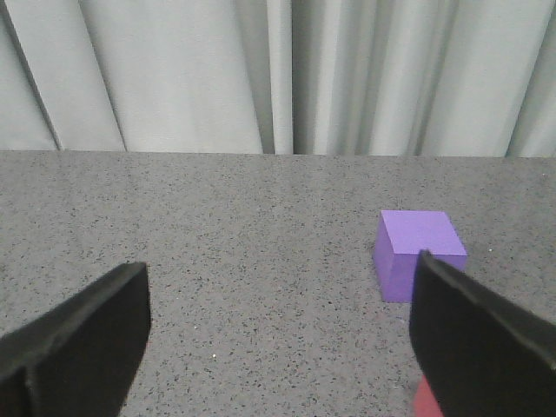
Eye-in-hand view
[request] How far is pixel (503, 211) from me, looking through this camera? In inches, please. Digits only.
[reply] 19.9
[request] How far is pixel (306, 131) from me, looking through this camera? In inches, please. Digits only.
[reply] 24.7
[request] How far is pixel (199, 147) from me, looking through this camera? In inches, please. Digits only.
[reply] 24.0
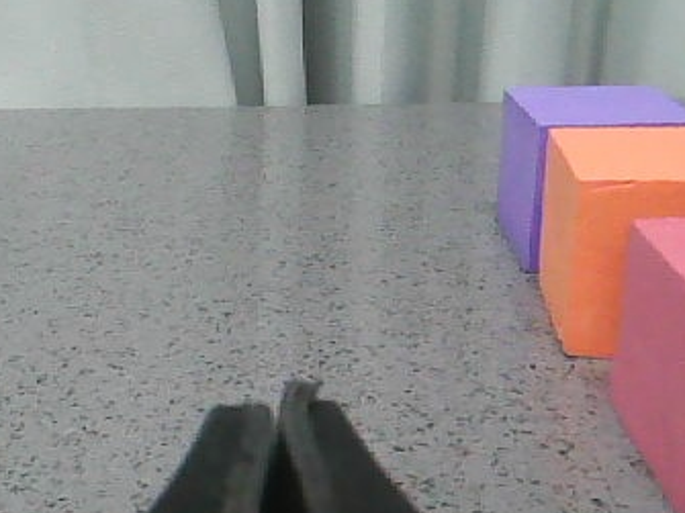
[request] How far is pixel (379, 323) from me, looking through this camera? In inches, please. Digits only.
[reply] 13.9
[request] How far is pixel (673, 377) from me, looking through this camera? In inches, please. Digits only.
[reply] 10.1
[request] How far is pixel (213, 113) from me, looking through this camera? In inches, please. Digits only.
[reply] 24.4
